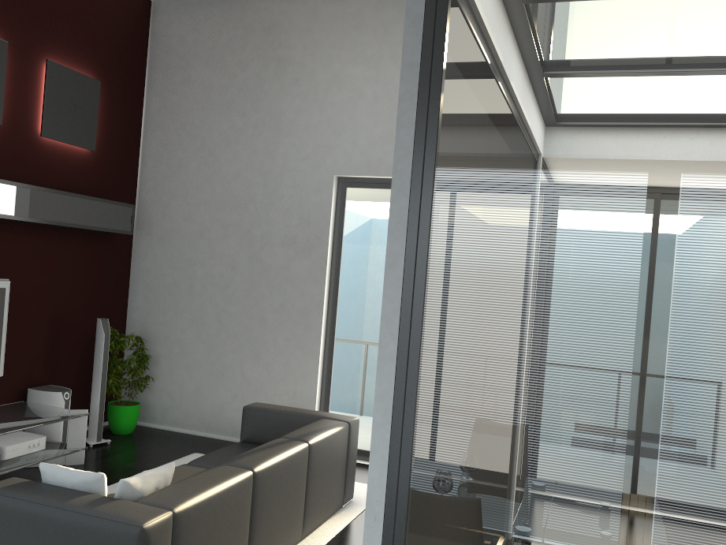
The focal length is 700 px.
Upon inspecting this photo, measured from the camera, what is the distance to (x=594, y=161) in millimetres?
1629

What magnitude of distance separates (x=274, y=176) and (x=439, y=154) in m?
5.35

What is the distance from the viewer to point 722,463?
1.52 m

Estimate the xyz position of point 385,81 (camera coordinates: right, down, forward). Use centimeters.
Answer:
(22, -180, 660)

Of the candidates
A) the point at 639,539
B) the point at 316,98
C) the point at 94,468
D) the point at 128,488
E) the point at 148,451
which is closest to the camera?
the point at 639,539

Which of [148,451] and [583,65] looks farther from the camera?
[148,451]

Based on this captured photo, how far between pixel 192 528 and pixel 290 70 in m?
4.88

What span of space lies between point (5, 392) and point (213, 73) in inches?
143

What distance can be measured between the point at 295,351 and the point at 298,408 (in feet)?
4.45

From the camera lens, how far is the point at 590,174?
64.2 inches

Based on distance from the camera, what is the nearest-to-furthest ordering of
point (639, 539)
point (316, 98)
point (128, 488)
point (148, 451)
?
point (639, 539), point (128, 488), point (148, 451), point (316, 98)

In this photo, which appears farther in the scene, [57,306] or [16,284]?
[57,306]

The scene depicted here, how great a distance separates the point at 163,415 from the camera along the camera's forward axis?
7282 mm

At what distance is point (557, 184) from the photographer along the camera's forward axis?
1.65 meters

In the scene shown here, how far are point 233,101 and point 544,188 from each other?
593 cm

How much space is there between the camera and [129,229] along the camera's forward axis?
22.8 feet

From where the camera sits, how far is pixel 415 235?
69.2 inches

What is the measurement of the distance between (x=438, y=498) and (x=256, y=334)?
538 centimetres

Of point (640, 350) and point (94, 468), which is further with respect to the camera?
point (94, 468)

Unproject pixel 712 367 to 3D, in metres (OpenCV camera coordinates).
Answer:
(0.77, 0.21, 1.54)

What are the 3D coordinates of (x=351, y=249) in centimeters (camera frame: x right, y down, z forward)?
(-11, -22, 677)

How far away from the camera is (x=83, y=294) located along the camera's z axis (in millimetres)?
6825

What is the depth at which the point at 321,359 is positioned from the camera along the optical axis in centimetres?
677
